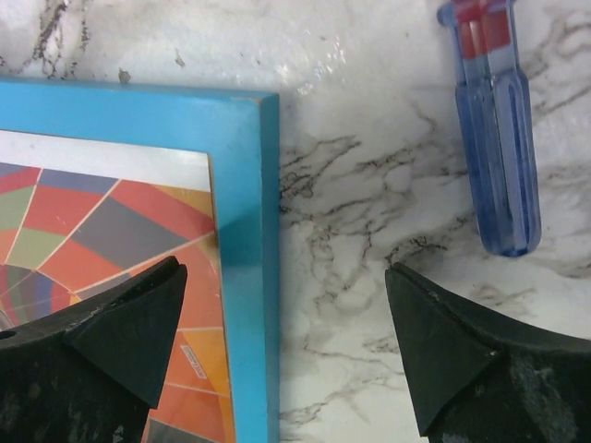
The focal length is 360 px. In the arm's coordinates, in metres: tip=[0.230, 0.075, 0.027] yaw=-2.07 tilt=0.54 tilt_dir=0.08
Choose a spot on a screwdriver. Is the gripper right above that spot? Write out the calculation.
Screwdriver: pixel (493, 103)
Going straight down, the gripper lands at: (296, 253)
Error right in the picture ≈ 0.067 m
Error up in the picture ≈ 0.066 m
Picture right, in the arm's axes = (cos(yaw), sin(yaw)) = (cos(-2.07), sin(-2.07)) = (-0.479, -0.878)
Picture up, in the arm's axes = (-sin(yaw), cos(yaw)) = (0.878, -0.479)
Move = error right × picture right + error up × picture up = 0.067 × (-0.479, -0.878) + 0.066 × (0.878, -0.479) = (0.026, -0.090) m
Target = tip + move = (0.230, 0.075) + (0.026, -0.090) = (0.256, -0.015) m
Distance to move = √(0.026² + (-0.090)²) = 0.094 m
Lined up (within 0.02 m)? 0.094 ≥ 0.02, so no
